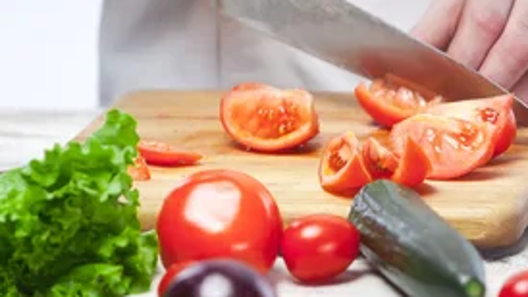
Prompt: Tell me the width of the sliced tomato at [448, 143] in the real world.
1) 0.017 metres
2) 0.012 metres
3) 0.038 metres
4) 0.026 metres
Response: 3

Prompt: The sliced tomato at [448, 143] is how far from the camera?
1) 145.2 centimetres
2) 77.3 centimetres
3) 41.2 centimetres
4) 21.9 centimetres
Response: 1

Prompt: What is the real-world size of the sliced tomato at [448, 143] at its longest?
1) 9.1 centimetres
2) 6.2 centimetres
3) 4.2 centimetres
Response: 2

